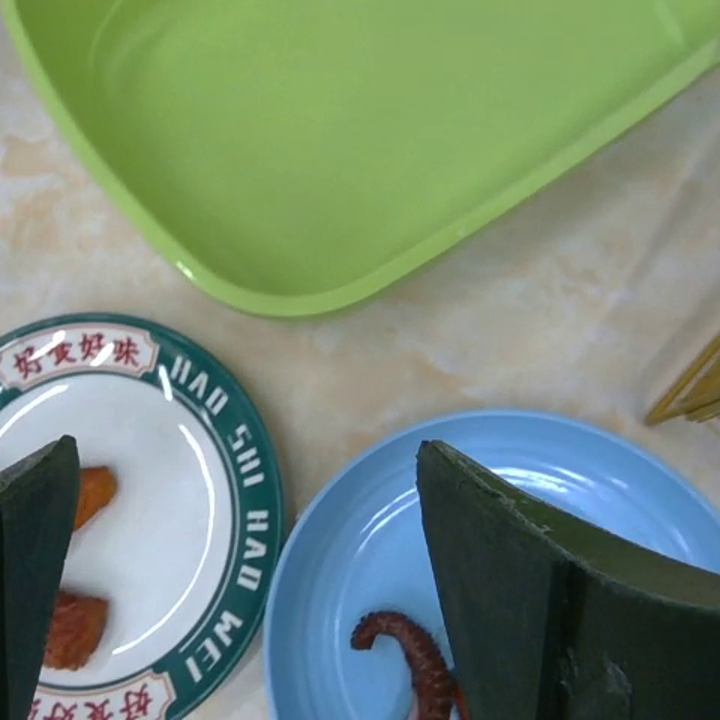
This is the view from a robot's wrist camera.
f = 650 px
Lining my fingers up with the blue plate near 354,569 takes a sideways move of 4 cm right.
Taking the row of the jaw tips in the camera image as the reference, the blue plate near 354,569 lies below it.
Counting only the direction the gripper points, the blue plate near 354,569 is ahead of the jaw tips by 3 cm.
